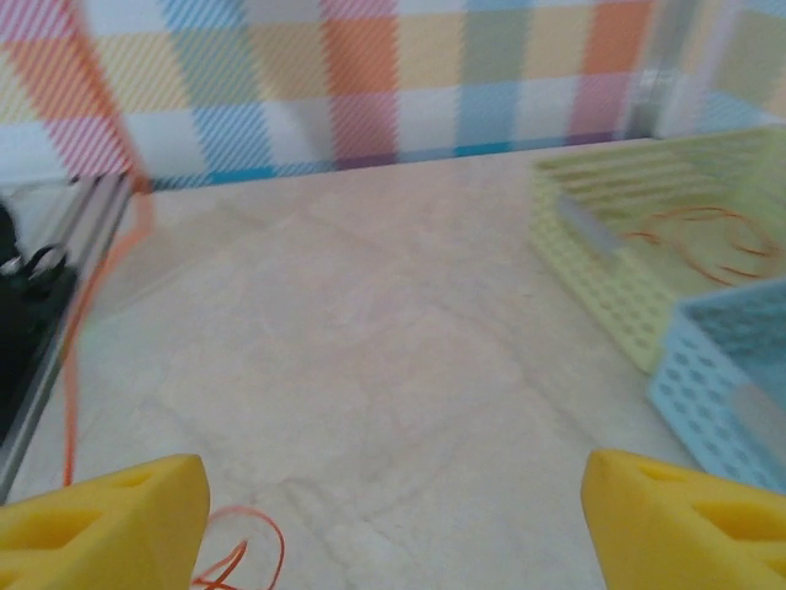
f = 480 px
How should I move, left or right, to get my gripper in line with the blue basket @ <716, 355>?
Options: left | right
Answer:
right
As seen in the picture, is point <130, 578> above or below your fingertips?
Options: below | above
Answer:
below
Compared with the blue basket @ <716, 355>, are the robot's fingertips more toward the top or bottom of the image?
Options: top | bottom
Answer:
bottom
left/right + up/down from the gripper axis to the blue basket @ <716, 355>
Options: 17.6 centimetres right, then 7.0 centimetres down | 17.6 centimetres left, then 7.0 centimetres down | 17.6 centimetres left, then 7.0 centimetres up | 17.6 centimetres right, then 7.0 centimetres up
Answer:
17.6 centimetres right, then 7.0 centimetres down
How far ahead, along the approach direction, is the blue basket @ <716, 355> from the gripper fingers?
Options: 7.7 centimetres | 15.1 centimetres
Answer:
15.1 centimetres
